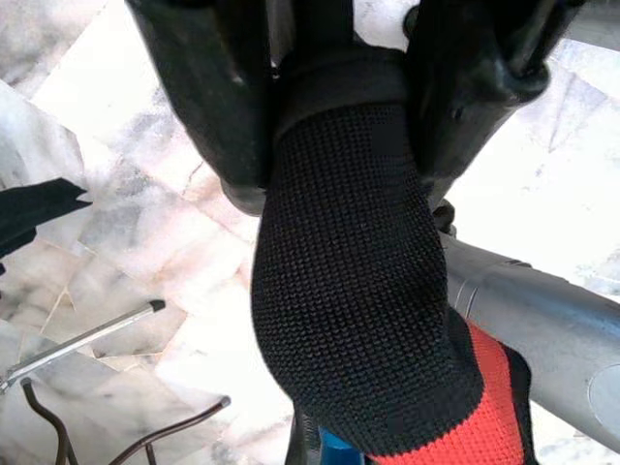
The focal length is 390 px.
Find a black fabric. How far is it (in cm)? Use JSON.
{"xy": [354, 324], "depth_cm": 5.9}
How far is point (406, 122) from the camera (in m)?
0.070
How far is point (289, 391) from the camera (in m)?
0.062
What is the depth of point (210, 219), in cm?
81.0
